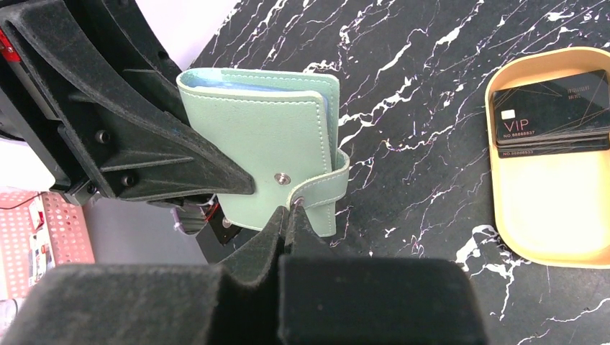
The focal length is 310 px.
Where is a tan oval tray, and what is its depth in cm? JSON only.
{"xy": [552, 188], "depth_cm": 29.2}
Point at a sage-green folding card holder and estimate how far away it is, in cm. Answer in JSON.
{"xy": [263, 113], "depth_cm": 13.6}
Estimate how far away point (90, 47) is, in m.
0.13
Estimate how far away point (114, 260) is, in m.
0.65
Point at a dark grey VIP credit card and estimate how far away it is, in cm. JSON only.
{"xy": [557, 108], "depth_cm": 28.4}
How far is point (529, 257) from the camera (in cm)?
27.8
